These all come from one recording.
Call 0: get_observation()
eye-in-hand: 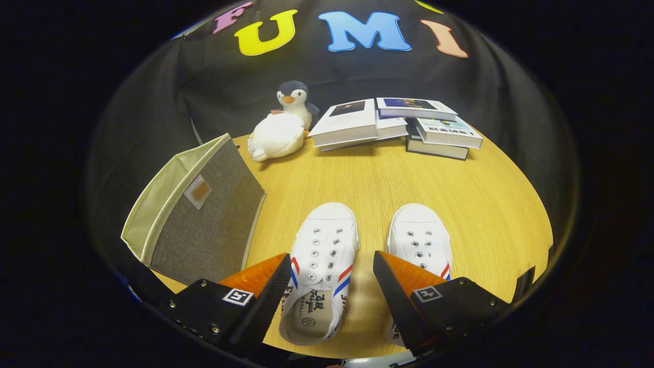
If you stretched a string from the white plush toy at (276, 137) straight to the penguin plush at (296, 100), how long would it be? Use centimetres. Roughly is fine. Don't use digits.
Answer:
Seventeen centimetres.
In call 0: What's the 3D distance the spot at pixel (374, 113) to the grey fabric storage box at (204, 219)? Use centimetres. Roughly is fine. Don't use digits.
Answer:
Forty-five centimetres.
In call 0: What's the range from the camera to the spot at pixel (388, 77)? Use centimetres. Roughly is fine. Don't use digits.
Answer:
Fifty-three centimetres.
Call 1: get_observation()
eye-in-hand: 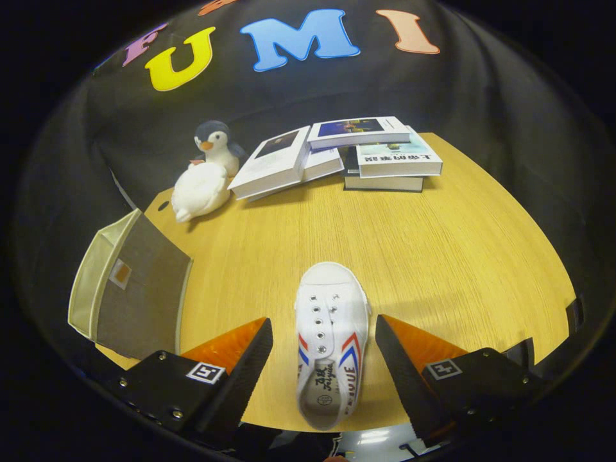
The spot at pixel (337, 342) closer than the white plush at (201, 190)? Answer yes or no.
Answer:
Yes.
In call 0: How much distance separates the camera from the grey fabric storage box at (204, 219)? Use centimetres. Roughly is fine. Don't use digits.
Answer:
Seventeen centimetres.
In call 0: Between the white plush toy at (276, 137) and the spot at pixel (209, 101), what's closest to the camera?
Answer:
The white plush toy at (276, 137).
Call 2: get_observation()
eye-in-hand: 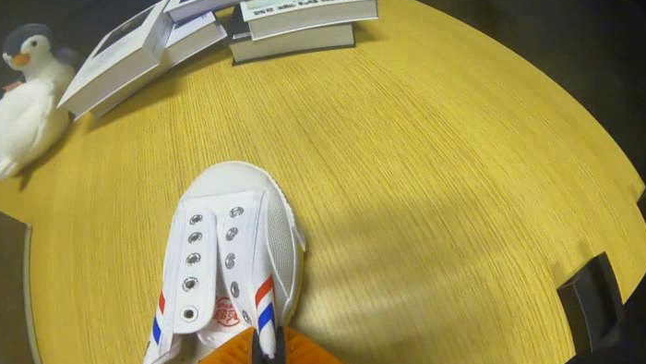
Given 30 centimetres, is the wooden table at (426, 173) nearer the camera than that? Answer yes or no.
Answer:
Yes.
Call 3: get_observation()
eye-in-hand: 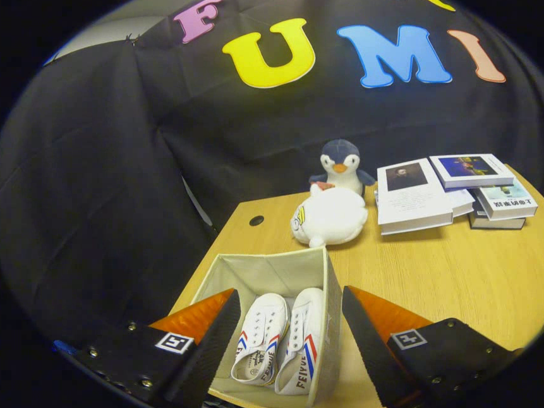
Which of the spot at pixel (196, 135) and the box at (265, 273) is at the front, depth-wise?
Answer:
The box at (265, 273).
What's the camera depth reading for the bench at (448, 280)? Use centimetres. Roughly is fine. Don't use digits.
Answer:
Twenty-six centimetres.
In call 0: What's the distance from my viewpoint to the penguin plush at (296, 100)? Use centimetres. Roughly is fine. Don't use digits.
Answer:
Forty-five centimetres.
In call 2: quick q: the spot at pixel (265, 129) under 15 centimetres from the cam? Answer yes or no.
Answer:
No.
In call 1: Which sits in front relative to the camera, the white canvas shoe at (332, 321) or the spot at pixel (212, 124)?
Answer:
The white canvas shoe at (332, 321).
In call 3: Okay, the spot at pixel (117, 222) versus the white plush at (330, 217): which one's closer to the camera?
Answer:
The white plush at (330, 217).
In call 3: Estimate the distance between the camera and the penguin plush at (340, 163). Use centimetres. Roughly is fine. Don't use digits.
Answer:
Fifty centimetres.
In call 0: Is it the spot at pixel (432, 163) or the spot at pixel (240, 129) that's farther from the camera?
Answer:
The spot at pixel (240, 129).
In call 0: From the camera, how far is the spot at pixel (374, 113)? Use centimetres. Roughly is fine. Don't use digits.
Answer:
Thirty-nine centimetres.
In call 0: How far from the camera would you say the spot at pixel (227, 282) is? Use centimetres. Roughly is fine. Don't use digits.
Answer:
Eight centimetres.
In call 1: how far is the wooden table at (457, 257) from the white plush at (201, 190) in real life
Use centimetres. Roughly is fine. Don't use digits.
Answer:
Fifty-three centimetres.
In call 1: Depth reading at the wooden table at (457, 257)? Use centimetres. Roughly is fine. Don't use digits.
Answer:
Twenty-four centimetres.
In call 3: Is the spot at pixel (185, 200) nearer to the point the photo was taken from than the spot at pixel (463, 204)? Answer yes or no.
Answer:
No.
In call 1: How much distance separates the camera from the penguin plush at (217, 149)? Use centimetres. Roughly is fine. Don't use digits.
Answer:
Fifty centimetres.
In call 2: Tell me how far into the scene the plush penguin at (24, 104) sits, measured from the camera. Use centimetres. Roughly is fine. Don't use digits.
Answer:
Twenty-seven centimetres.
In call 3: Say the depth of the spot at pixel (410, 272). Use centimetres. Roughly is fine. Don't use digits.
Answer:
Thirty-two centimetres.
